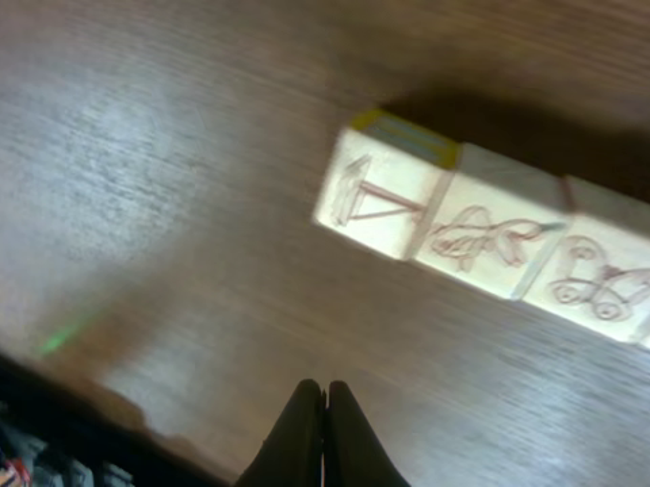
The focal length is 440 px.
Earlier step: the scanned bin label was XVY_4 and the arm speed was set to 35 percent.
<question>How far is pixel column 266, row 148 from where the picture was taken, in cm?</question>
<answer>16.2 cm</answer>
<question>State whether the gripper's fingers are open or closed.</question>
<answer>The gripper's fingers are closed, or very nearly so.</answer>
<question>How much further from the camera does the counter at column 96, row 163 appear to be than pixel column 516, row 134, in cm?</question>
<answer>6.4 cm</answer>
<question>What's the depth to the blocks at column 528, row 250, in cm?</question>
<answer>11.2 cm</answer>
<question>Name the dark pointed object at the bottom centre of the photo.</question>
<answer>the gripper's fingertips</answer>
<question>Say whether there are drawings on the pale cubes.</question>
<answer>Yes, the pale cubes have line drawings on them.</answer>
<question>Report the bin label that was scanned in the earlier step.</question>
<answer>XVY_4</answer>
